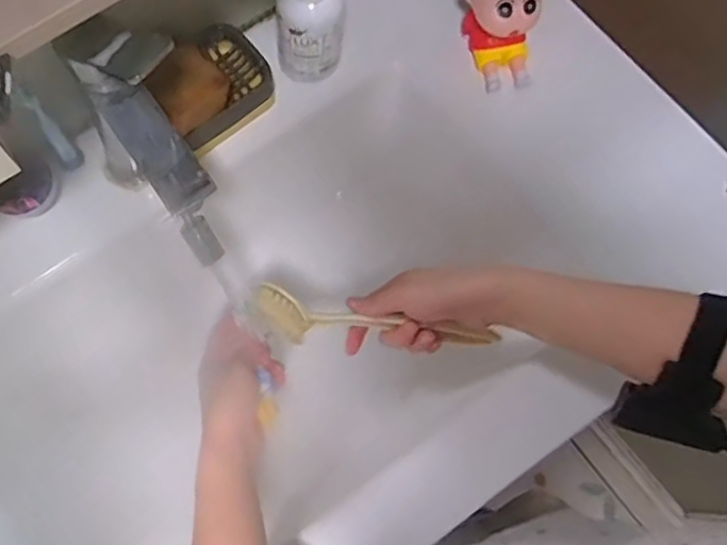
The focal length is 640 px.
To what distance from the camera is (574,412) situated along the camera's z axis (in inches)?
22.66

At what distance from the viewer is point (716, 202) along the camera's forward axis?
0.655 metres

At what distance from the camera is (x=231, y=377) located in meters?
0.496

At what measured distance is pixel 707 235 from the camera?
0.658 m

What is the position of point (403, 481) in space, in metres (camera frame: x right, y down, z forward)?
(0.035, 0.192, 0.594)

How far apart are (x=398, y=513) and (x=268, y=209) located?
357 mm

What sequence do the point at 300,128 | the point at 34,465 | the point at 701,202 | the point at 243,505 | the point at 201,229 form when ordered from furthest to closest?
the point at 300,128, the point at 701,202, the point at 34,465, the point at 201,229, the point at 243,505

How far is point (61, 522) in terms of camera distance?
1.815 ft

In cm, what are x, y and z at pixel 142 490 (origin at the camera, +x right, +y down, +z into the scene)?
(-22.4, 22.1, 61.7)

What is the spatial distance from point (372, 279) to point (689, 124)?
328 mm

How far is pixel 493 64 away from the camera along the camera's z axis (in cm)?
65.8

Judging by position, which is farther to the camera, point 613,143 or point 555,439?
point 613,143

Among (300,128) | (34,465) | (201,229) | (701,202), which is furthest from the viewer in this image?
(300,128)

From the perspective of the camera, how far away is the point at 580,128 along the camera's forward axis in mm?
662

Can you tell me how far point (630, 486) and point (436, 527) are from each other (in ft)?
2.930

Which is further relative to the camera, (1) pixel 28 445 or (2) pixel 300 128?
(2) pixel 300 128

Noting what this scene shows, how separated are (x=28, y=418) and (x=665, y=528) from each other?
1.200 metres

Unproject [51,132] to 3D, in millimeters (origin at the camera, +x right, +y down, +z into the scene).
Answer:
(-275, -124, 536)

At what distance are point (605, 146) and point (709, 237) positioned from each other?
0.417 feet

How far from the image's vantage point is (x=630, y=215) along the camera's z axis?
0.676 meters

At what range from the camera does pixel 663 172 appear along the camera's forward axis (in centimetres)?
65.7

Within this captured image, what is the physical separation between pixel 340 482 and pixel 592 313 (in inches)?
10.61
